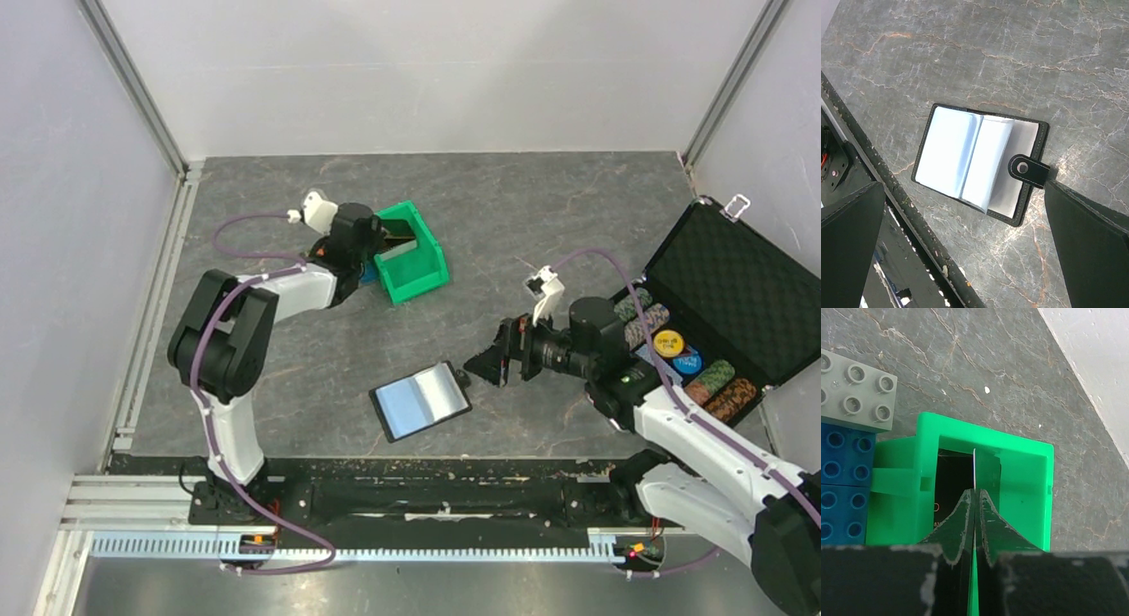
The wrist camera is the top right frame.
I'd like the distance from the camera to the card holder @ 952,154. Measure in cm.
31.4 centimeters
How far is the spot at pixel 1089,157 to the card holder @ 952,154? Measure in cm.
14.4 centimeters
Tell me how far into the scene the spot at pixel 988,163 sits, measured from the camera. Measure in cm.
28.6 centimeters
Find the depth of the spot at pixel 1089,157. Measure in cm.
24.0 centimeters
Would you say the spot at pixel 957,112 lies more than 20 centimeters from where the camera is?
yes
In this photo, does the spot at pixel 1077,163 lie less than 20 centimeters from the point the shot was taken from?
no
